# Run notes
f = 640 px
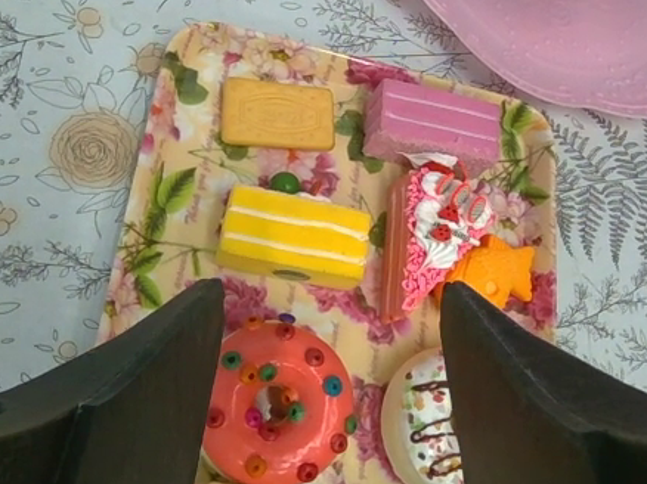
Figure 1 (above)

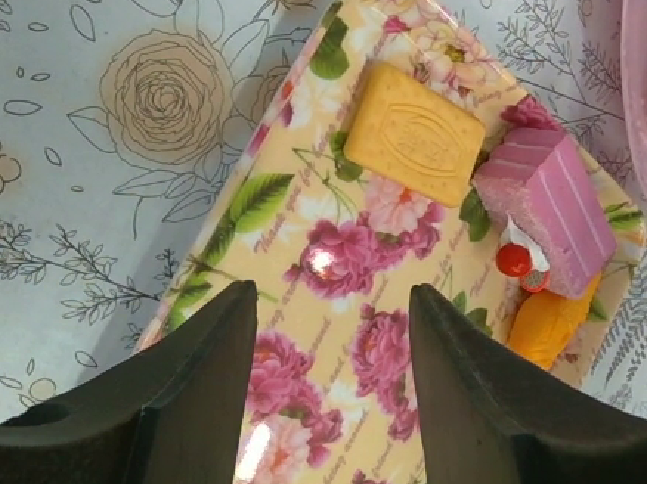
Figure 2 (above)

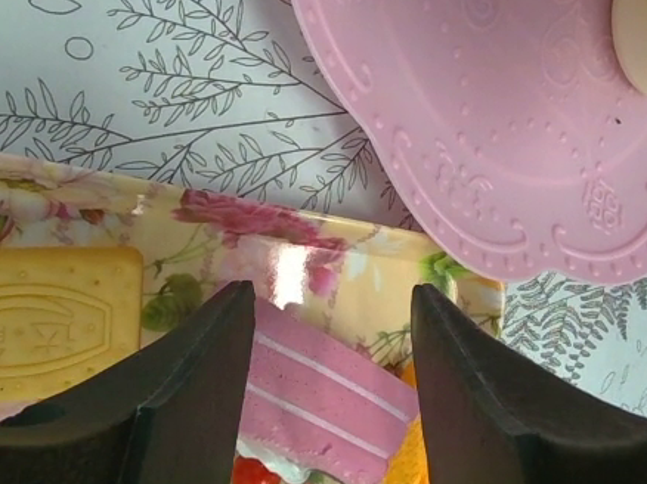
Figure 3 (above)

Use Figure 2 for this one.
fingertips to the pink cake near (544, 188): 0.122 m
